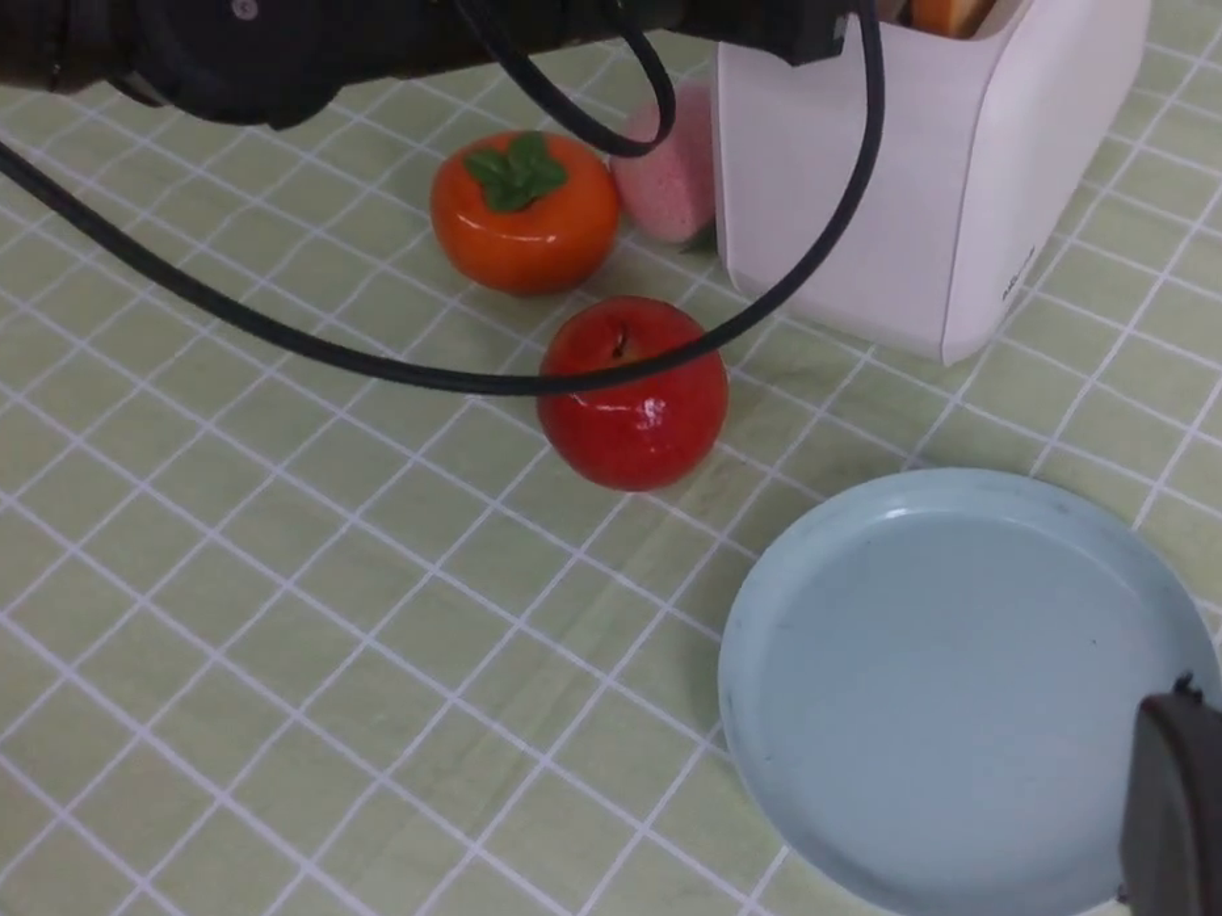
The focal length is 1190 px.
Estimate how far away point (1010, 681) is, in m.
0.47
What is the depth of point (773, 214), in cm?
50.7
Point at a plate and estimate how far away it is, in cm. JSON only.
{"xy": [962, 625], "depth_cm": 48.1}
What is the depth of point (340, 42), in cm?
31.8
